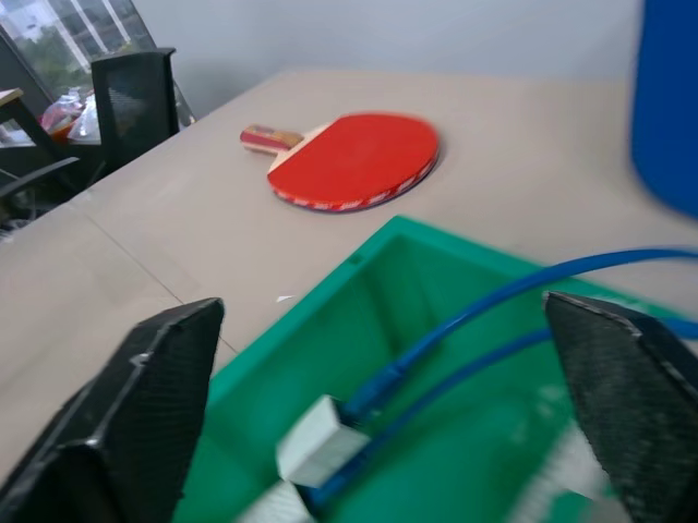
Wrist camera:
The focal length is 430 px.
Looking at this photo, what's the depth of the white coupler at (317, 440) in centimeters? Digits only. 16.6
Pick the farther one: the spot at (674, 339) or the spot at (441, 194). spot at (441, 194)
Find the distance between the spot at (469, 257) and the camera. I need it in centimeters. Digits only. 17.9
